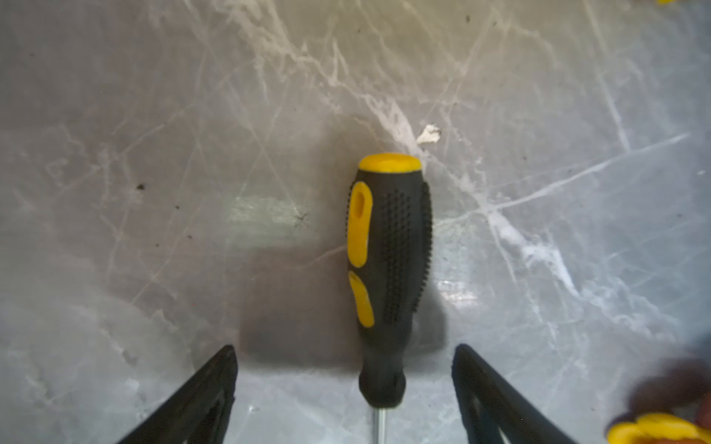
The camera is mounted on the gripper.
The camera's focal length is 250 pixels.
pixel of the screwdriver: (388, 269)
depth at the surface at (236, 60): 8.0 centimetres
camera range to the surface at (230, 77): 8.1 centimetres
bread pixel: no bread in this image
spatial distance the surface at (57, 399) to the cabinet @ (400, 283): no cabinet visible
